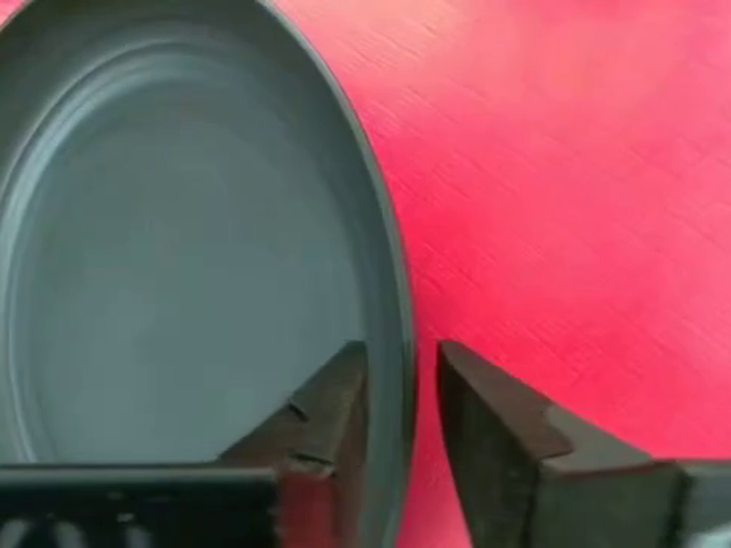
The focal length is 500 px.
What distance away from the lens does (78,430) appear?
18.7 centimetres

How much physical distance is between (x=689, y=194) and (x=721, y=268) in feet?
0.060

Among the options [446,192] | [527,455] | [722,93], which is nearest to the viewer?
[527,455]

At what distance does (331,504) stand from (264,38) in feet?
0.434

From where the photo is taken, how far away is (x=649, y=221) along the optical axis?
4.56 inches

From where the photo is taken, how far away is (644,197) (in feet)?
0.382

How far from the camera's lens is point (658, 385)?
11.4cm

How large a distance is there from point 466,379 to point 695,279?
0.066 m

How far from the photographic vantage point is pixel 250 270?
155 mm

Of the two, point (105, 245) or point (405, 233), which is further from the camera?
point (105, 245)

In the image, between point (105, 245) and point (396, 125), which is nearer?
point (396, 125)

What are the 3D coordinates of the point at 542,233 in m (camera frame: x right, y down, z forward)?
(0.046, -0.010, 0.127)

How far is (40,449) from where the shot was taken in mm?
196

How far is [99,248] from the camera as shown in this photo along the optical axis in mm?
185

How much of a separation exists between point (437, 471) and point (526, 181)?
0.083 meters

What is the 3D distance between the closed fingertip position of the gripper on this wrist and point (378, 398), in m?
0.021

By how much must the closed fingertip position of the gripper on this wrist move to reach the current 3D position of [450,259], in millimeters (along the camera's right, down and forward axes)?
(15, -22, 28)

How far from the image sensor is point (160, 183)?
0.172m

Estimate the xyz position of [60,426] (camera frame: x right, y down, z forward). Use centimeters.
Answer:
(-12.2, 6.1, 19.2)

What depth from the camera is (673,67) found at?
11.5 centimetres

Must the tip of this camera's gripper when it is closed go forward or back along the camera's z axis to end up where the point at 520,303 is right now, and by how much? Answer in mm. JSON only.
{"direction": "forward", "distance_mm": 19}

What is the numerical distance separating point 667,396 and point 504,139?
7.4cm

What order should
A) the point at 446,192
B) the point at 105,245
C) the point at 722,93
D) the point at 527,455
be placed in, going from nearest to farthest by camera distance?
the point at 527,455 < the point at 722,93 < the point at 446,192 < the point at 105,245

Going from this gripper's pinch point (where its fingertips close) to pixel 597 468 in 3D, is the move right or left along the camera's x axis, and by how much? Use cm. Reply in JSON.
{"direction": "right", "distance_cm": 1.8}

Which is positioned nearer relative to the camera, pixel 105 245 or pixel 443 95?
pixel 443 95

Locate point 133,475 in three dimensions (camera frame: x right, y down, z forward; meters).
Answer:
(-0.016, 0.014, 0.034)

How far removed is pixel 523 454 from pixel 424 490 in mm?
86
